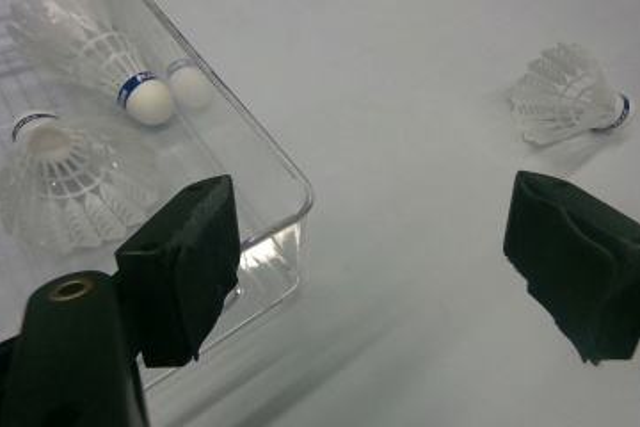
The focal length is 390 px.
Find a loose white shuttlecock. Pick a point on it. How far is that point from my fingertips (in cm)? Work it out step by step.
Where the fingertips would meet: pixel (363, 196), depth: about 10.8 cm
Loose white shuttlecock: pixel (568, 93), depth: about 27.5 cm
Forward = object depth - fingertip depth = 27.5 - 10.8 = 16.7 cm
Right of the fingertips: about 15.4 cm
Down from the fingertips: about -8.2 cm
Straight-line distance = sqrt(forward^2 + right^2 + down^2) = sqrt(16.7^2 + 15.4^2 + (-8.2)^2) = 24.2 cm
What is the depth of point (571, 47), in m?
0.247
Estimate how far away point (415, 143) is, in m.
0.256
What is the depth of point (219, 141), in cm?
23.6
